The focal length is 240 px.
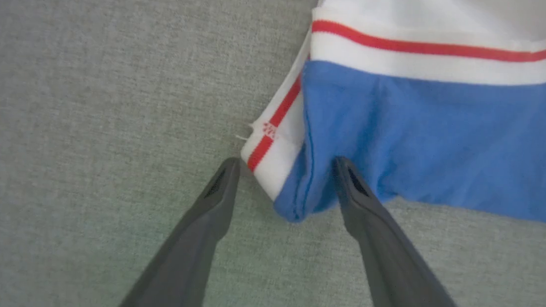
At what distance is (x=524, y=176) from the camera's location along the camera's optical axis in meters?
0.110

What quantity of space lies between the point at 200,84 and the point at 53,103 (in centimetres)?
6.5

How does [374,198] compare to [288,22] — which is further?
[288,22]

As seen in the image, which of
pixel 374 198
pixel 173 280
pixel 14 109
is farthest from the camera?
pixel 14 109

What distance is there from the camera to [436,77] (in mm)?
104

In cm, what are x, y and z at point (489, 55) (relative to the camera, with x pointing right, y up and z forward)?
(10.0, 4.5, 10.4)

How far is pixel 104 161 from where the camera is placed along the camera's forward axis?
0.104m

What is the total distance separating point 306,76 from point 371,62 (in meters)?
0.031

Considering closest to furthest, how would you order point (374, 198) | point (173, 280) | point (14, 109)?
point (173, 280)
point (374, 198)
point (14, 109)

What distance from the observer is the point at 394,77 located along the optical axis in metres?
0.104

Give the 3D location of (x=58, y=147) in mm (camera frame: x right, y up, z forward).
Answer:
(-93, 3, 103)

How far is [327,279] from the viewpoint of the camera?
112 mm

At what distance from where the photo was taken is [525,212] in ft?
0.370

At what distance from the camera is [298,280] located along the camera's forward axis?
4.40 inches

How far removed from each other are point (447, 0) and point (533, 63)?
5.2 cm

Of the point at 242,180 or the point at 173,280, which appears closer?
the point at 173,280

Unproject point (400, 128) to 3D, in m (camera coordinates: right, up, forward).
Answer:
(0.056, 0.011, 0.103)

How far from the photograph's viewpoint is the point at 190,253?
0.065 meters

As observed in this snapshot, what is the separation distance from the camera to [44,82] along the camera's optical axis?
10.2 cm

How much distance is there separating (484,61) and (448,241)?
3.39 inches

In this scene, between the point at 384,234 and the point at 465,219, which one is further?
the point at 465,219

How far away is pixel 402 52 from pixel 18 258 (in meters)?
0.197

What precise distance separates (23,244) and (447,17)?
0.712ft
